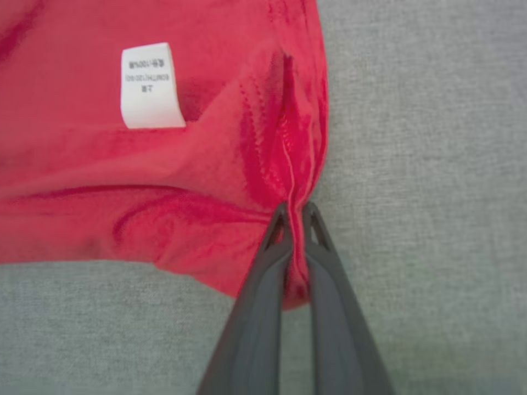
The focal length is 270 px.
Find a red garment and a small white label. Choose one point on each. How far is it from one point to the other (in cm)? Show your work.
Red garment: pixel (99, 193), depth ≈ 12.2 cm
Small white label: pixel (150, 108), depth ≈ 10.4 cm
Offset in the image plane ≈ 4.8 cm
Depth offset = 12.2 − 10.4 = 1.8 cm
Straight-line distance = √(offset in the image plane² + depth offset²) = √(4.8² + 1.8²) = 5.1 cm
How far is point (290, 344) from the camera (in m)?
0.105
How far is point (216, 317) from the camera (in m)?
0.111
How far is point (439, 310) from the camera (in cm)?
10.1
